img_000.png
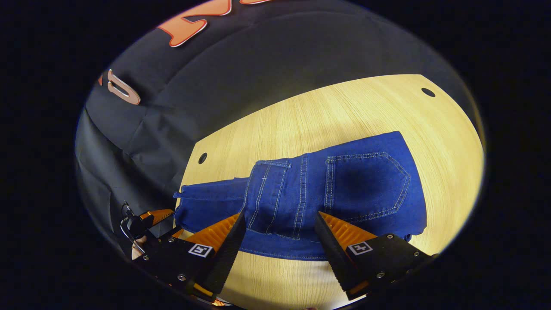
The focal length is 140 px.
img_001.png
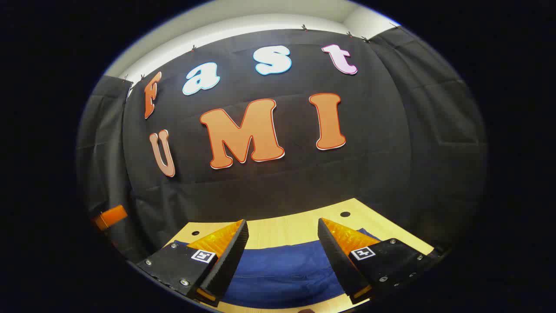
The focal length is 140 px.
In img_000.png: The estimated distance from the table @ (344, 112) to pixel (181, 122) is 59 centimeters.
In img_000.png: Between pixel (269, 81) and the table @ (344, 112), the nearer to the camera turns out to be the table @ (344, 112).
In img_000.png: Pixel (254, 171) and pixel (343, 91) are 35 centimeters apart.
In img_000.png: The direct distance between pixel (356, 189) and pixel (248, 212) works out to 17 centimeters.
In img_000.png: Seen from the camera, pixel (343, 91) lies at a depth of 33 centimeters.
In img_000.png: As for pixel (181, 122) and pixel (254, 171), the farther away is pixel (181, 122).
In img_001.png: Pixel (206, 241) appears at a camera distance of 8 centimeters.
